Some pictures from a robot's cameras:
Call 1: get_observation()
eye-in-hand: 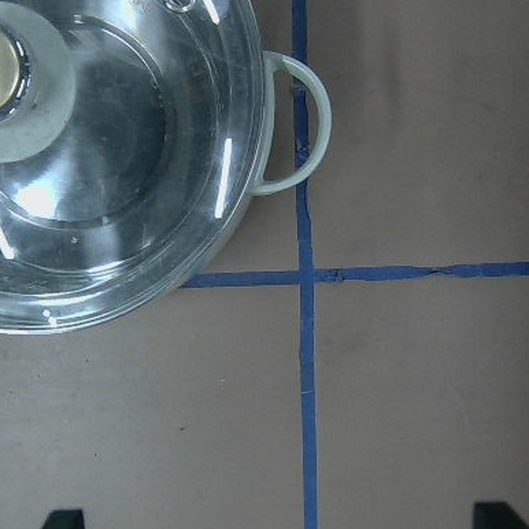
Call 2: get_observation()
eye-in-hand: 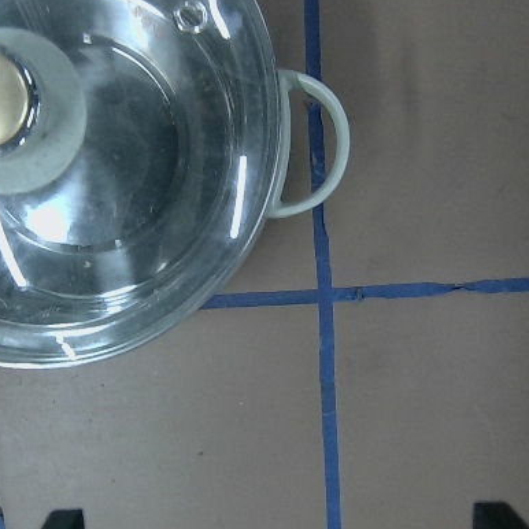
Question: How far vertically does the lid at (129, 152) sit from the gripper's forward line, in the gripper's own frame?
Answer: Up: 11.5 cm.

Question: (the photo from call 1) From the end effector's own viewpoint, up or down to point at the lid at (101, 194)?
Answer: Up.

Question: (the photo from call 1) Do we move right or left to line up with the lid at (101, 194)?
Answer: Left.

